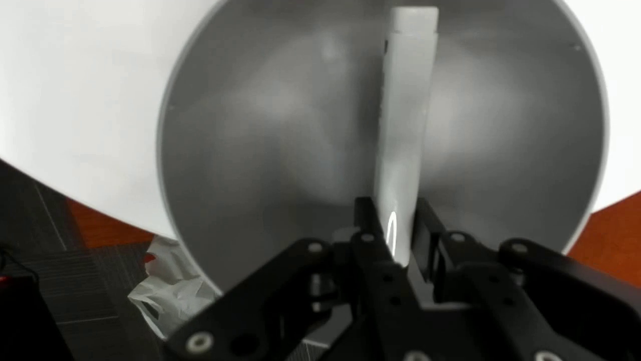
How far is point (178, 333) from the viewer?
0.085 m

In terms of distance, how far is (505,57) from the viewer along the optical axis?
16.8 cm

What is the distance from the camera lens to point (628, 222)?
47.78 inches

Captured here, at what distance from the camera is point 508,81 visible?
0.176 m

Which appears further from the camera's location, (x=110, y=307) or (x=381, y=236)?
(x=110, y=307)

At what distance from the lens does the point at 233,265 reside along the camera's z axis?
0.160 metres

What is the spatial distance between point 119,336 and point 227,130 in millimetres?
1342

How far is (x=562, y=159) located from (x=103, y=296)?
1.312 m

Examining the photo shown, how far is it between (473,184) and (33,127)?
0.239 m

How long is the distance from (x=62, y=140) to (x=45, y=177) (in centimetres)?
2.6

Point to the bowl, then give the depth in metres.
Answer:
[240, 155], 0.173 metres

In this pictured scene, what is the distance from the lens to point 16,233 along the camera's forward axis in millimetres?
1042

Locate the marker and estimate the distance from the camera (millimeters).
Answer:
(406, 110), 140 millimeters

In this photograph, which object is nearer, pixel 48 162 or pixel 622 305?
pixel 622 305

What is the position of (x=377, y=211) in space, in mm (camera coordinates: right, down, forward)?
(23, 13, 158)

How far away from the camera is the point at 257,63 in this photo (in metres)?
0.162

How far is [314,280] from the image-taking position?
115 mm

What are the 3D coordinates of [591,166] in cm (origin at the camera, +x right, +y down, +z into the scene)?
(11.5, -0.6, 15.8)

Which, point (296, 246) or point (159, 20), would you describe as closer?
point (296, 246)
